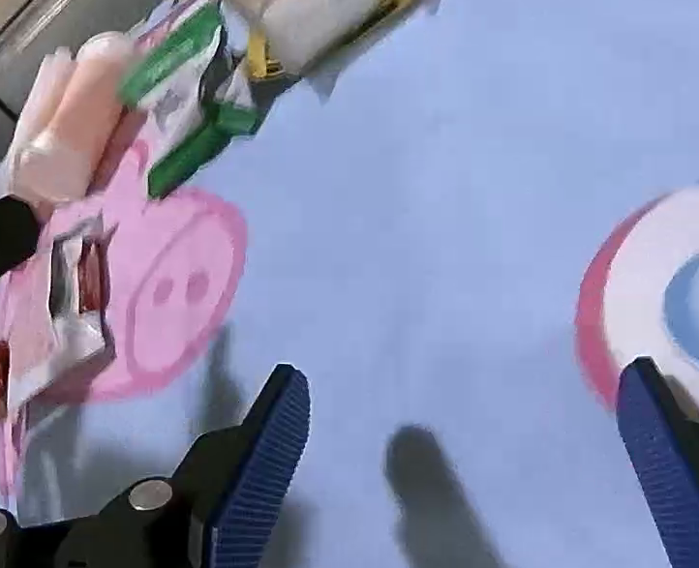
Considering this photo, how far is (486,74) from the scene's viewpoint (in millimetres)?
180

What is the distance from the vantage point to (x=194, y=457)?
0.315ft

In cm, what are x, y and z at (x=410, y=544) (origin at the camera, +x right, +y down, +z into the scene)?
(1.2, 5.9, 12.6)

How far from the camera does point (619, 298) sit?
124 millimetres

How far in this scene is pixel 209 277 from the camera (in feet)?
0.685

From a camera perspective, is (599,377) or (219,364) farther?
(219,364)

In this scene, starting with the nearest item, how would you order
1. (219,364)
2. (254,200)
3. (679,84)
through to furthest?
(679,84) → (219,364) → (254,200)

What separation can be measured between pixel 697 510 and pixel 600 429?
0.139 ft

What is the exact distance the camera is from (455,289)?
150 millimetres

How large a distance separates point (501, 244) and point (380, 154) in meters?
0.059

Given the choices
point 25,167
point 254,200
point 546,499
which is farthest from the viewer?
point 25,167

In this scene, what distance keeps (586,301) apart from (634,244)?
0.059 ft

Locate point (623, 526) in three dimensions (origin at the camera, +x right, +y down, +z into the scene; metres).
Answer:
(0.052, 0.050, 0.102)

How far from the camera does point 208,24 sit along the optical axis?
10.42 inches

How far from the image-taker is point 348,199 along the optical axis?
0.616 ft

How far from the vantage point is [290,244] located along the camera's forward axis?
0.633 ft

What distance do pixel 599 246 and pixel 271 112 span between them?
0.154 metres

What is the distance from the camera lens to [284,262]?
0.190 metres

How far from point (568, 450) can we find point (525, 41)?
0.132 m

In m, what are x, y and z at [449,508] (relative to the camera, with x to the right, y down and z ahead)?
(0.021, 0.050, 0.125)

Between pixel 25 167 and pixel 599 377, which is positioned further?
pixel 25 167

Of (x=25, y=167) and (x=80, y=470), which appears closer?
(x=80, y=470)

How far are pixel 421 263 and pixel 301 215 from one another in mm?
53
